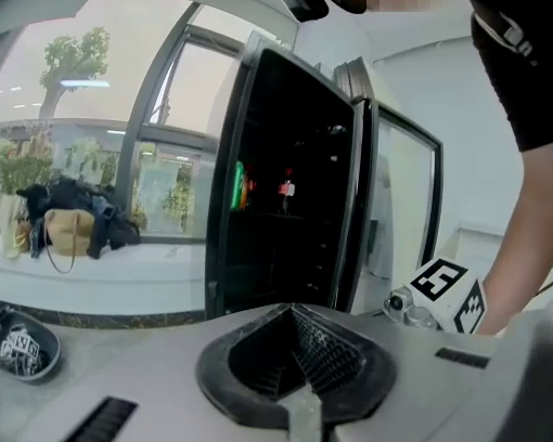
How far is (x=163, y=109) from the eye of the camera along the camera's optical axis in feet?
2.941

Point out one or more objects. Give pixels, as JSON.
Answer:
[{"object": "open fridge", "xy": [285, 224]}]

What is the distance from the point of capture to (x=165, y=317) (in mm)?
759

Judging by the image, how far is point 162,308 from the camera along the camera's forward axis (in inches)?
30.15

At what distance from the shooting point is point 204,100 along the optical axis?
104.5 centimetres

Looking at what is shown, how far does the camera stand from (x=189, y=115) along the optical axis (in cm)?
101.2

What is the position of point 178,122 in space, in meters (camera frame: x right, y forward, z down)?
(-0.696, 0.984, -0.692)

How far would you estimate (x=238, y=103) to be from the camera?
264 millimetres

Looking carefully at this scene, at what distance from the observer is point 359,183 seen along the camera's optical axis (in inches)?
16.68

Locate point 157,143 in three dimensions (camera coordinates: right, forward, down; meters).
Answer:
(-0.775, 0.902, -0.507)

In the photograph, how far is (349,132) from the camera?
16.06 inches
